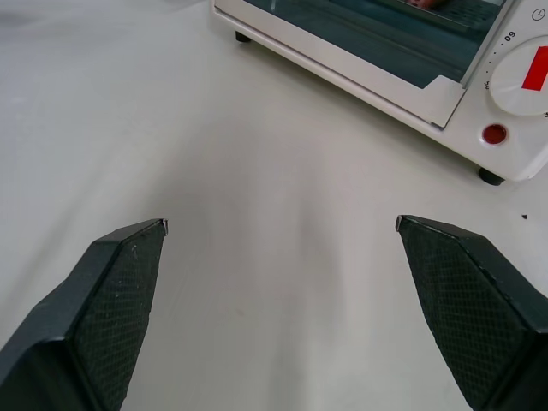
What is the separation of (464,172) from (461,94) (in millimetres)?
60

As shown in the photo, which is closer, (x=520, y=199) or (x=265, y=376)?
(x=265, y=376)

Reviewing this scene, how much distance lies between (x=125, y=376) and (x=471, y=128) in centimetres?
22.2

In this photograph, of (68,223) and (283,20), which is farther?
(283,20)

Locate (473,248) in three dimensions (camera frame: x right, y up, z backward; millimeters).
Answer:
(44, -9, -72)

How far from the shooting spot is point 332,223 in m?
0.200

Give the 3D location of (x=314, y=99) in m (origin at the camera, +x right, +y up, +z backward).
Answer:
(0.039, 0.091, -0.292)

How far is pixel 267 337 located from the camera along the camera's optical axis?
14.8 centimetres

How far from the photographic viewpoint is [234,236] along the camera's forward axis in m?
0.186

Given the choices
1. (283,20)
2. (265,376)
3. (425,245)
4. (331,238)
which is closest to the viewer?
(425,245)

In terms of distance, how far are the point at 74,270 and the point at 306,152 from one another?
19.5 centimetres

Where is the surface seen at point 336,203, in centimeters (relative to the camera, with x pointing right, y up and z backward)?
(4.2, 0.1, -21.2)

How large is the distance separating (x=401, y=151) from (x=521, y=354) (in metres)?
0.213

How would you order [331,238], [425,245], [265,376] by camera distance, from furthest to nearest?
[331,238] > [265,376] > [425,245]

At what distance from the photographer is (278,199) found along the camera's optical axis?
0.686 ft

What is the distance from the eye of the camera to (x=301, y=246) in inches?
7.33

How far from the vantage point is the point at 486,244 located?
74 mm

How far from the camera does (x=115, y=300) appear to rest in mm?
68

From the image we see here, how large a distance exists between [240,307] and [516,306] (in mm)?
117

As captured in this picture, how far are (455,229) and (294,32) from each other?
23.6 centimetres

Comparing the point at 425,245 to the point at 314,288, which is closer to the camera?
the point at 425,245

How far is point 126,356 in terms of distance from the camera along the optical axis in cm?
7.1

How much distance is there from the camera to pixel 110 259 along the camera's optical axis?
69mm
